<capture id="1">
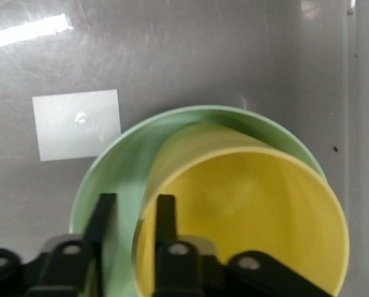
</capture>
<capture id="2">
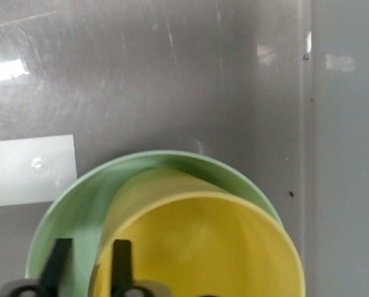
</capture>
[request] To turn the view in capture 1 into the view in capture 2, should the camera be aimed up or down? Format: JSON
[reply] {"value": "up"}
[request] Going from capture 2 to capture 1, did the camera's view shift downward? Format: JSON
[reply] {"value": "yes"}
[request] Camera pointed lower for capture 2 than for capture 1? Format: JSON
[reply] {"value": "no"}
